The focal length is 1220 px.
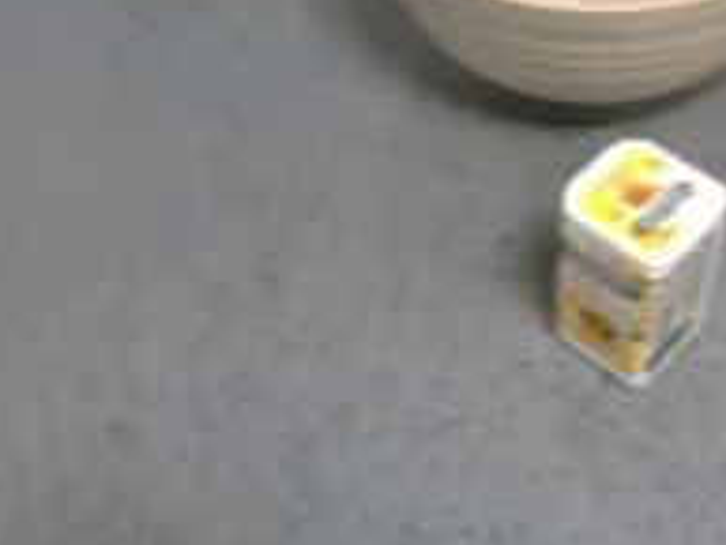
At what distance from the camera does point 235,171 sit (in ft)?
1.746

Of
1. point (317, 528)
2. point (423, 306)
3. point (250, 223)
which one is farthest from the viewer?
point (250, 223)

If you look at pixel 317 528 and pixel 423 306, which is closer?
pixel 317 528

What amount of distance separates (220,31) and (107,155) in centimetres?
8.8

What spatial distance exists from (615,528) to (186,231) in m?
0.215

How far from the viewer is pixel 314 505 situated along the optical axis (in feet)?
1.420

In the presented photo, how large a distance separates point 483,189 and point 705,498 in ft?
0.525

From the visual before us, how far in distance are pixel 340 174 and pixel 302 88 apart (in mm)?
57

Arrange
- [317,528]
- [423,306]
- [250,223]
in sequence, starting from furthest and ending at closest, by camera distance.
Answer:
1. [250,223]
2. [423,306]
3. [317,528]

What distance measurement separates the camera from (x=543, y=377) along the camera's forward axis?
456 millimetres

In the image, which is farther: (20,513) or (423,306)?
(423,306)

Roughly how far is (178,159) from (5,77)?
0.109 m

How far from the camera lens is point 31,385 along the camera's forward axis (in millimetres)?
474

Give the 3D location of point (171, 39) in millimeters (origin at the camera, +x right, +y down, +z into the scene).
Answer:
(-93, -112, 587)

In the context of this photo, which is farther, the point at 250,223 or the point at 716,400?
the point at 250,223

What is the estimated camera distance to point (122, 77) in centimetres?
57.4

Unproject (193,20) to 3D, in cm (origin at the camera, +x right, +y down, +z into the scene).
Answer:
(-8.3, -12.2, 59.3)

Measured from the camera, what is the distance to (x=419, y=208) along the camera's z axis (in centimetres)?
50.9

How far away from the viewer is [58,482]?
447 millimetres

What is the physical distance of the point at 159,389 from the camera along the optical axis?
469 mm

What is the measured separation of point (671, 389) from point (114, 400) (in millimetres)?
210

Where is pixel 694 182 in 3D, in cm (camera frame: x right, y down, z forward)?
(10.8, -2.9, 40.5)

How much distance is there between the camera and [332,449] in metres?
0.446
